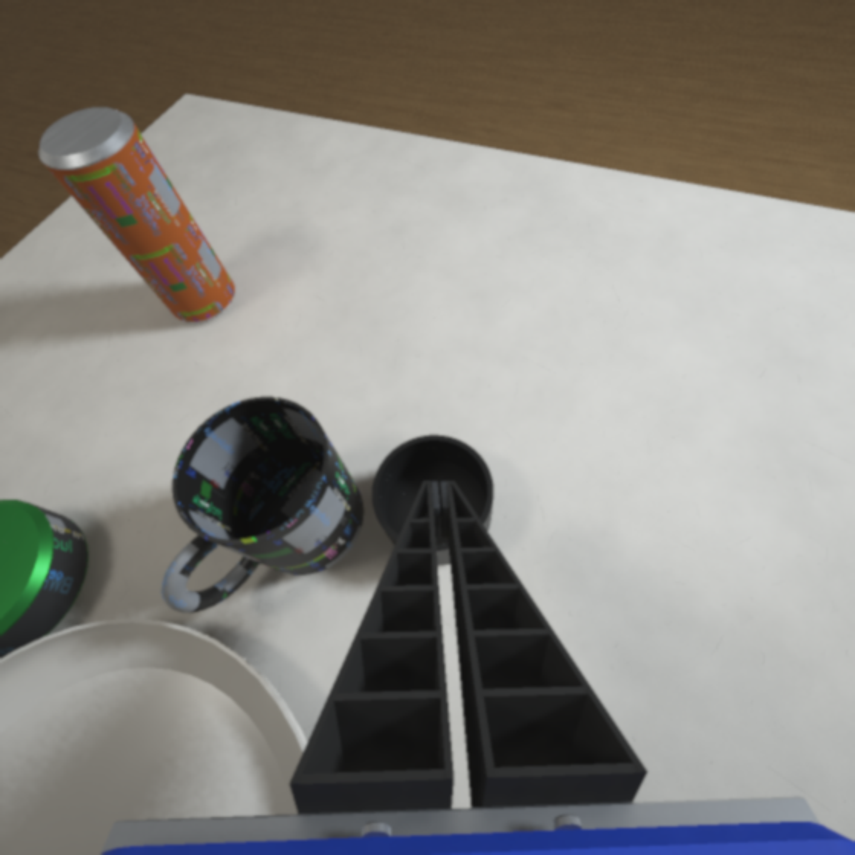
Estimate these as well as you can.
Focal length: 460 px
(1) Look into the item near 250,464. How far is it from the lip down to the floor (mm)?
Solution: 75 mm.
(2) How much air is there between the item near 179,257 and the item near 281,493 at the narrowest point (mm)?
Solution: 148 mm.
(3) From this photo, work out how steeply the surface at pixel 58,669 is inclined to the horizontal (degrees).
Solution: 33°.
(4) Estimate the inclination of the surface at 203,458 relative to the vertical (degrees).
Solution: 1°.
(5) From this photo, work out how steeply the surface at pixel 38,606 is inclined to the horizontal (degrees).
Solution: 89°.
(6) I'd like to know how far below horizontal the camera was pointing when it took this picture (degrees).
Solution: 62°.
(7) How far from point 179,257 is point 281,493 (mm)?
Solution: 175 mm.
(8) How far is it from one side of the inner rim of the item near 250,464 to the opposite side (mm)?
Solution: 69 mm.
